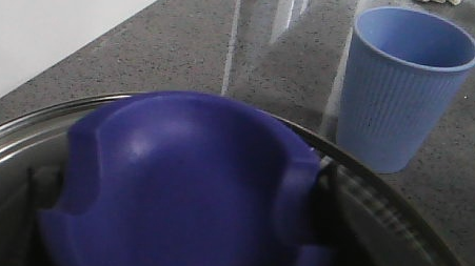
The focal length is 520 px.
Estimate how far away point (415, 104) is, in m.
0.342
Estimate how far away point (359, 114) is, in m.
0.370
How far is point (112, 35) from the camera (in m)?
0.505
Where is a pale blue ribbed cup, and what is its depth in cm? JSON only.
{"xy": [400, 89], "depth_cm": 33.8}
